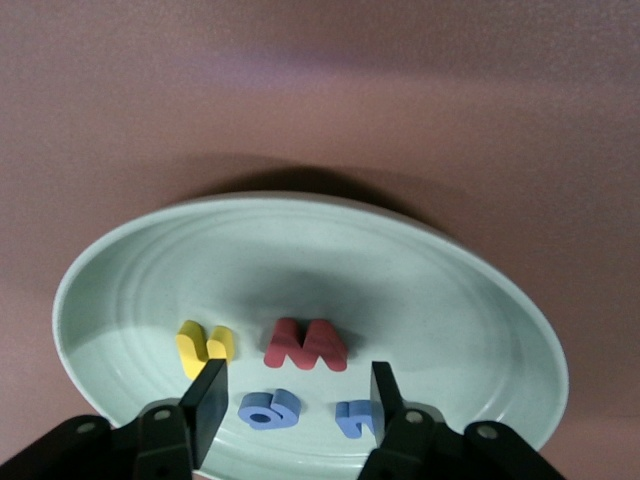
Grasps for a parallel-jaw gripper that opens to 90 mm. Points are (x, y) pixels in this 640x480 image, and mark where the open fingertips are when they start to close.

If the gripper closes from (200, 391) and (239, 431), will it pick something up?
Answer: No

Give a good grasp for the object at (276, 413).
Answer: [[242, 376], [296, 432]]

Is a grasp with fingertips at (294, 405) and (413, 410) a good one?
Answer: No

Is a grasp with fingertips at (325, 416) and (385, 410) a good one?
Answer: Yes

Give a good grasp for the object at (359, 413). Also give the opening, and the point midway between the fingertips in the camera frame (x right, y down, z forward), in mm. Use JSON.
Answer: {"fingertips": [[328, 428], [381, 396]], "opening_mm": 45, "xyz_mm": [15, 86, 197]}

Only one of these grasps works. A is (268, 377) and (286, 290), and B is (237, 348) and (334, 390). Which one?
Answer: A

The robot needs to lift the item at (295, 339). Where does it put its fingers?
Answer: [[249, 325], [370, 352]]

